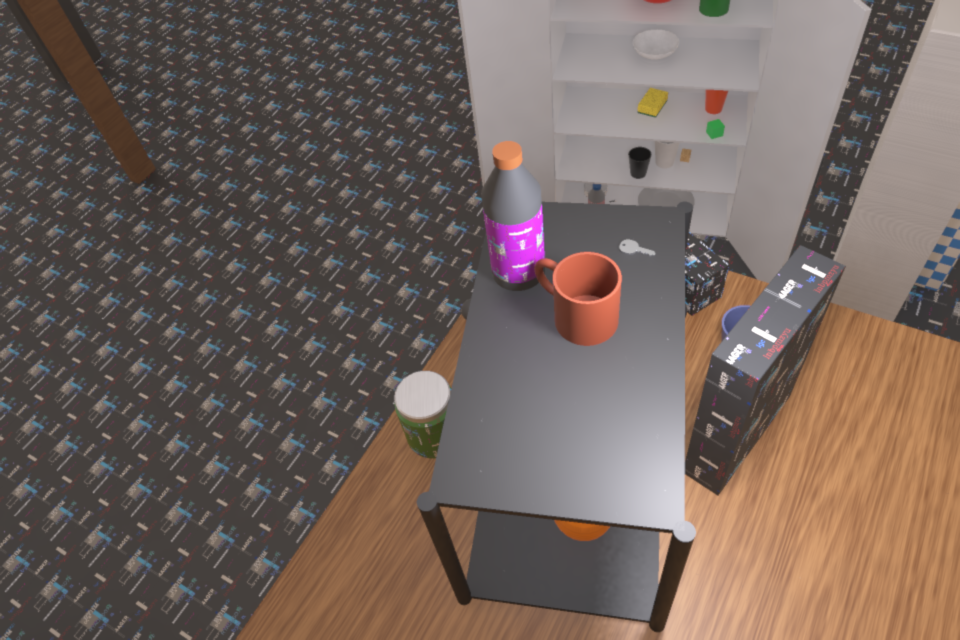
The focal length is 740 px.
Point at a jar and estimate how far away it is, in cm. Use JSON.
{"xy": [422, 410], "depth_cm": 101.9}
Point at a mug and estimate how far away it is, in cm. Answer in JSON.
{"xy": [587, 286], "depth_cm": 85.2}
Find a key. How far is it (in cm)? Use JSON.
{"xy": [633, 248], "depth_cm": 90.2}
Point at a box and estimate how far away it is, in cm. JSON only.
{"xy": [759, 366], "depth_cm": 80.0}
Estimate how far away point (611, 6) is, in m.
2.051
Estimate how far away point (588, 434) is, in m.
0.760
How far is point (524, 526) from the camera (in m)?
1.017
